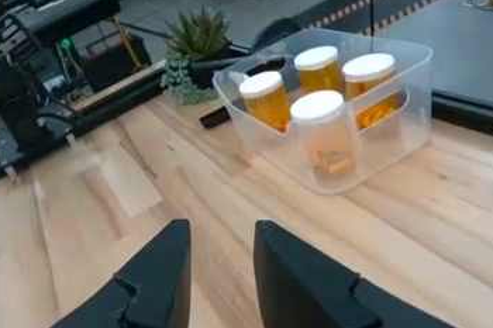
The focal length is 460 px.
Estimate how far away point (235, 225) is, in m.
0.409
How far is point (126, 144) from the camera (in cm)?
65.7
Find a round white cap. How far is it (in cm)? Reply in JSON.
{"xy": [261, 83], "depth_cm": 47.1}
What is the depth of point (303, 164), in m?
0.412
